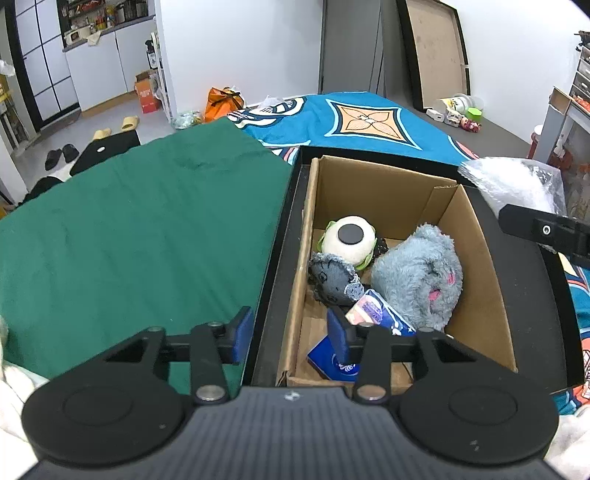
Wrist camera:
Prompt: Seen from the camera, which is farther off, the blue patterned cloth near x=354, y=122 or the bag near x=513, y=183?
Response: The blue patterned cloth.

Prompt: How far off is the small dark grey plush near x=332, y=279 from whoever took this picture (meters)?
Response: Approximately 0.223 m.

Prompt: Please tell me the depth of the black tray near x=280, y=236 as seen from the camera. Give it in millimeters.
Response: Approximately 297 mm.

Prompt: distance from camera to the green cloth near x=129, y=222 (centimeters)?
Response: Approximately 34.8 cm.

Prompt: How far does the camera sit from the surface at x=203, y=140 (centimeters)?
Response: Approximately 48.1 cm.

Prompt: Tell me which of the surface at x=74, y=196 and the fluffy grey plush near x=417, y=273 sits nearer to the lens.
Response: The fluffy grey plush near x=417, y=273.

